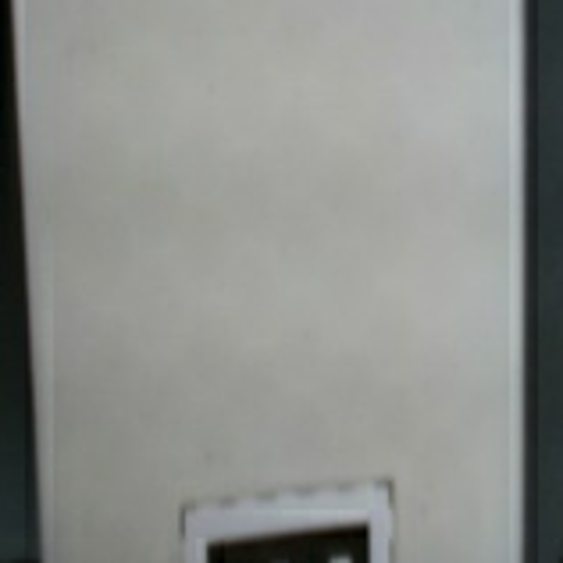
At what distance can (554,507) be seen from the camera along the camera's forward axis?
105 mm

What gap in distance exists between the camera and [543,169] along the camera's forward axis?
0.331 feet

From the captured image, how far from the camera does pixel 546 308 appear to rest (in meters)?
0.102

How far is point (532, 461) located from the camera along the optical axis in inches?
4.09

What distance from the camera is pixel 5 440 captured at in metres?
0.098

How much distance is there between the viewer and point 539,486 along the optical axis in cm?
10.4
